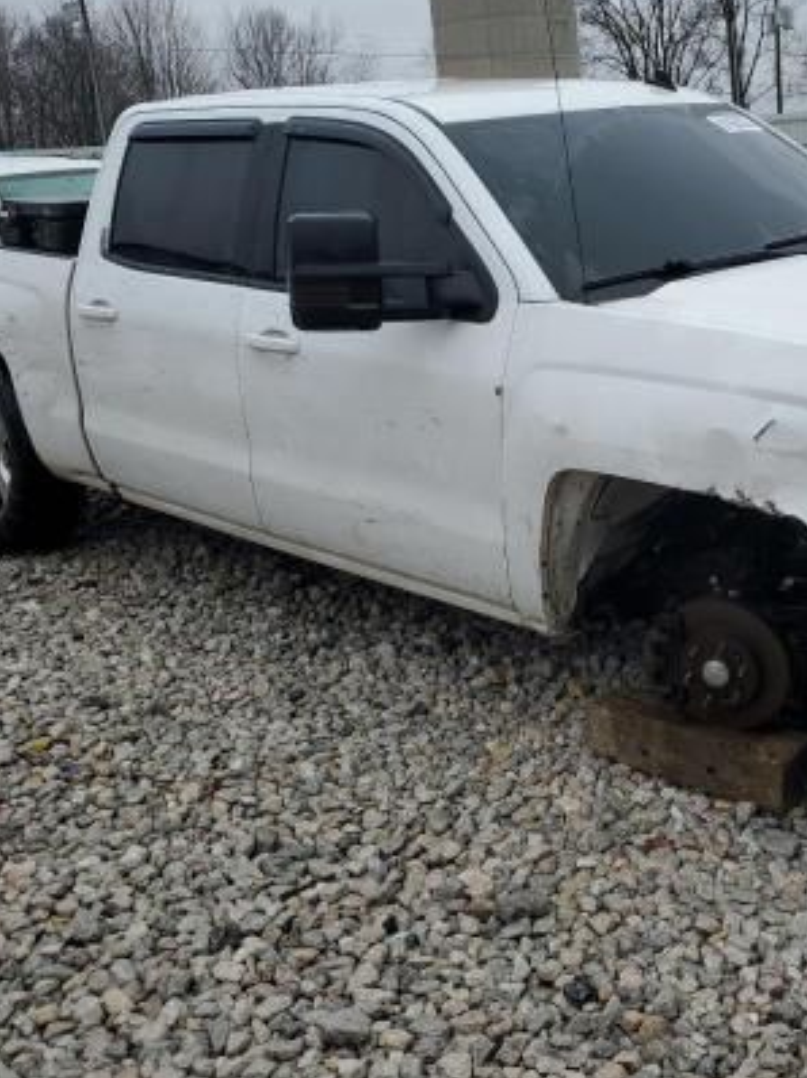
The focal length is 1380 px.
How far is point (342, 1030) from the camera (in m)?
2.865
